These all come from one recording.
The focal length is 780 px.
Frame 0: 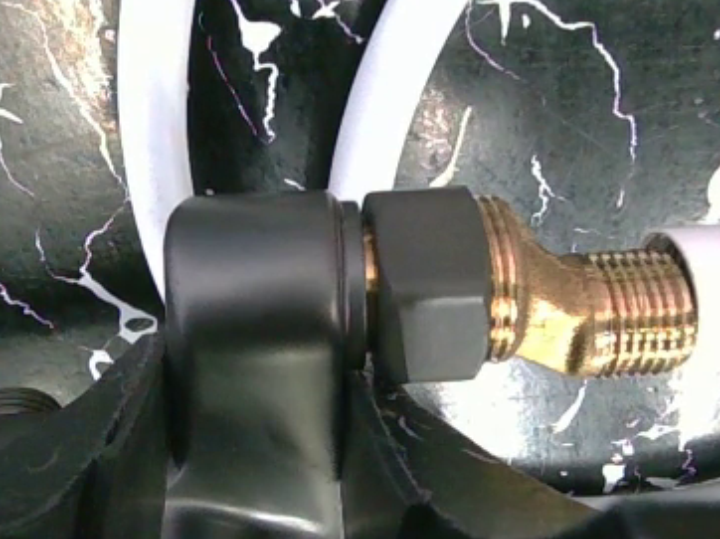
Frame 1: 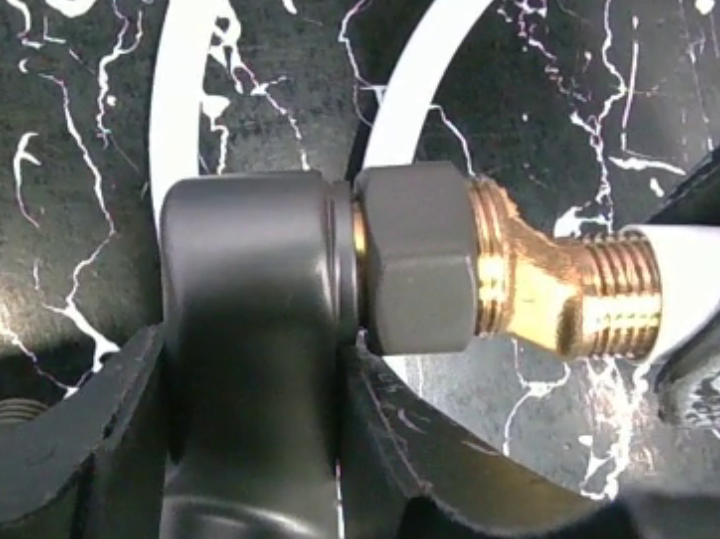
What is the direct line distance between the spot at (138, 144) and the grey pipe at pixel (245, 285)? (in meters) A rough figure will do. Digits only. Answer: 0.13
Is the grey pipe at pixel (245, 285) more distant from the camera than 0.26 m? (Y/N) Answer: N
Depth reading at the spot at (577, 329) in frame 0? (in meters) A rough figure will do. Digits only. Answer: 0.12
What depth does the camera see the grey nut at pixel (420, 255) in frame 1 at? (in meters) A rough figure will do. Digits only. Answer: 0.11
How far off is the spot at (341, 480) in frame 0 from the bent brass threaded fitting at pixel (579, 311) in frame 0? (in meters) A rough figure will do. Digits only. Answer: 0.05
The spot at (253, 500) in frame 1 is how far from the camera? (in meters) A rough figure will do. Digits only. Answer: 0.13
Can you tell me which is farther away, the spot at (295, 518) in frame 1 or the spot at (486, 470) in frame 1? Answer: spot at (295, 518) in frame 1
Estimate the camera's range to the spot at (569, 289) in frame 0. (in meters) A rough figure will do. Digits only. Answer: 0.12
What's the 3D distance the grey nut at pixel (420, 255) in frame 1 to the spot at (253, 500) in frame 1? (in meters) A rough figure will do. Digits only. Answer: 0.05
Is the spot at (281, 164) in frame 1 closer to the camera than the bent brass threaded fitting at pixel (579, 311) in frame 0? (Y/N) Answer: N
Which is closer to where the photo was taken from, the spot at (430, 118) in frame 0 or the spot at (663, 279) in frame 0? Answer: spot at (663, 279) in frame 0
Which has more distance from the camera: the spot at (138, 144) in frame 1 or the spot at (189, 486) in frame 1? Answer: spot at (138, 144) in frame 1
